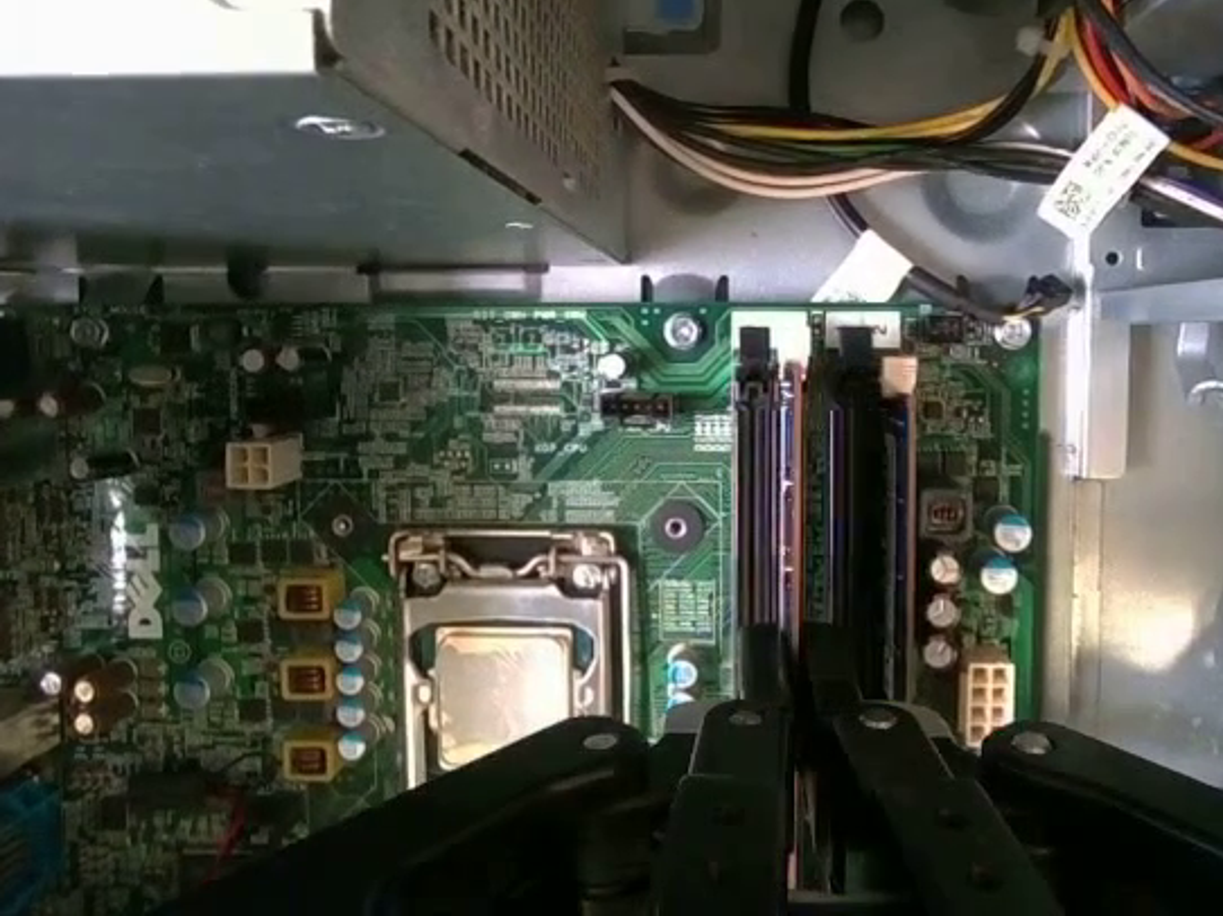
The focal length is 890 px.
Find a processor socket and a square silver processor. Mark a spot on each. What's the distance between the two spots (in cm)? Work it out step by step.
Processor socket: at (513, 612), depth: about 19.6 cm
Square silver processor: at (504, 677), depth: about 19.6 cm
Gap in the image plane: about 1.5 cm
Depth gap = 19.6 - 19.6 = 0.0 cm
Total distance = sqrt(gap in the image plane^2 + depth gap^2) = sqrt(1.5^2 + 0.0^2) = 1.5 cm
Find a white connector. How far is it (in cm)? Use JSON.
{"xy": [258, 463], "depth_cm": 18.9}
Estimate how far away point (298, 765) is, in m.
0.200
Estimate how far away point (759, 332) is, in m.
0.180
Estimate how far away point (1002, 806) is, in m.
0.103
